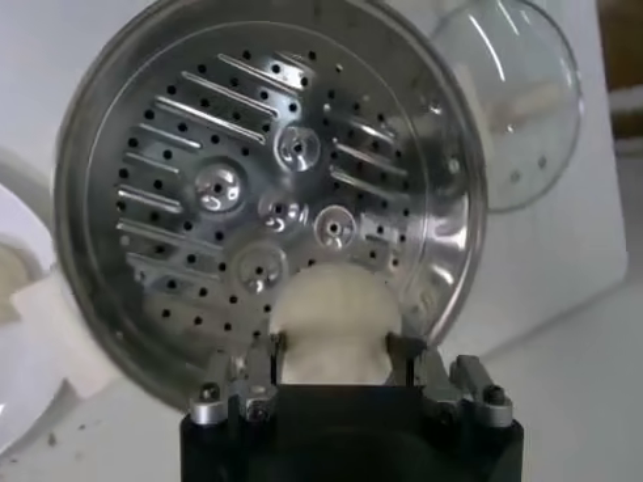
point-to-point distance the perforated tray near (265, 197)–the spot at (299, 115) (cm): 7.1
excess range of the spot at (299, 115) relative to the baozi near (335, 328) (cm): 11.5
depth reading for the perforated tray near (265, 197) (cm): 34.0
measured depth of the spot at (438, 224) (cm): 37.6
the spot at (265, 263) camera distance (cm): 34.5
closest between the spot at (559, 265) and the spot at (635, 170): spot at (559, 265)
estimated depth of the spot at (482, 455) (cm): 13.4
